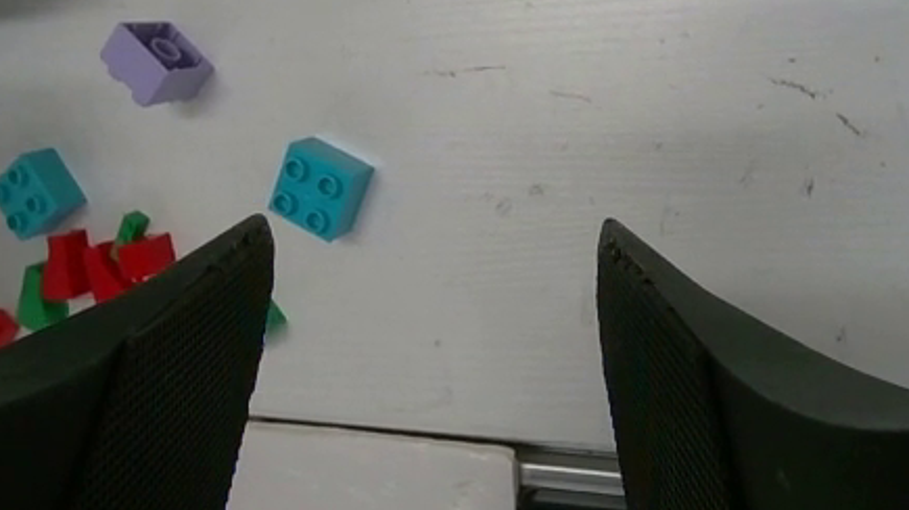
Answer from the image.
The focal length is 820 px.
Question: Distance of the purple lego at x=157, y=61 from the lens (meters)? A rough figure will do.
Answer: About 0.34 m from the camera.

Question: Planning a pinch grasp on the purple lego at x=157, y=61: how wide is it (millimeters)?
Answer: The purple lego at x=157, y=61: about 44 mm.

